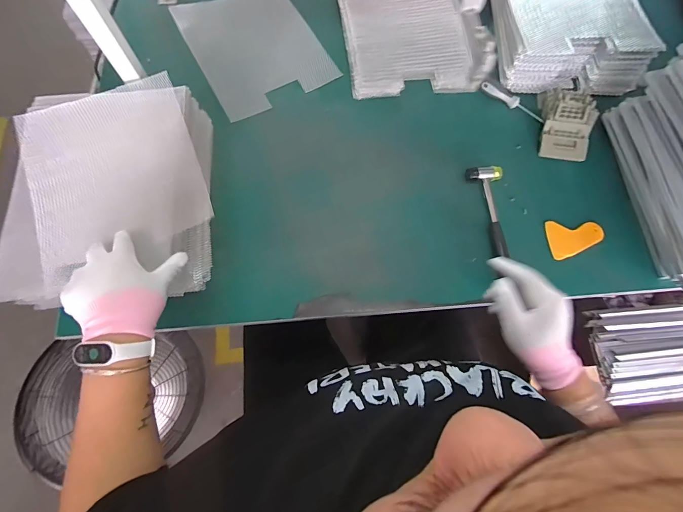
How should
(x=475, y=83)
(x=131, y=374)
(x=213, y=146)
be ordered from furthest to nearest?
(x=213, y=146), (x=131, y=374), (x=475, y=83)

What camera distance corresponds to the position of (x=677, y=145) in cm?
54.9

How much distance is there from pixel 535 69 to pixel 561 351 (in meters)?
0.556

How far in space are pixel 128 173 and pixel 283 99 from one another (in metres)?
0.323

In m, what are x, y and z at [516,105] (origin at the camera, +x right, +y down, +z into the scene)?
(0.346, -0.298, 0.695)

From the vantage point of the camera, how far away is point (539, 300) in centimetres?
40.2

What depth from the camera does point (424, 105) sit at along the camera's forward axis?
696mm

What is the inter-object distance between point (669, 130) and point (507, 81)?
0.906 ft

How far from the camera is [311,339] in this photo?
0.841 m

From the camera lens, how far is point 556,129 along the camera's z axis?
0.665m

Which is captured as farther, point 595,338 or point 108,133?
point 595,338

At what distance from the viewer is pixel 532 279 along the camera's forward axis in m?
0.407

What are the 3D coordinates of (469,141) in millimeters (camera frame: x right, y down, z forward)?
(246, -220, 671)

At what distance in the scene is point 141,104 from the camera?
0.584 m

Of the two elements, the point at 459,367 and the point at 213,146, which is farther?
the point at 213,146

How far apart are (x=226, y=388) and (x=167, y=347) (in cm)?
27.4

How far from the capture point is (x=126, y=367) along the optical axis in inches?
14.33

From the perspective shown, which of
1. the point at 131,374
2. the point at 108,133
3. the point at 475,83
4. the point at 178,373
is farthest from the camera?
the point at 178,373

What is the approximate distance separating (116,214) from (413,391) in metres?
0.504

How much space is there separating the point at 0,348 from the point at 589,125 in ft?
6.730

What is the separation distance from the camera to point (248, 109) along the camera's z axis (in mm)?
688

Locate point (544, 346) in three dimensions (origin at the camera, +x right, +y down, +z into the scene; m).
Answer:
(0.231, 0.103, 0.399)

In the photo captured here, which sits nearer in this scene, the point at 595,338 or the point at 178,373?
the point at 595,338
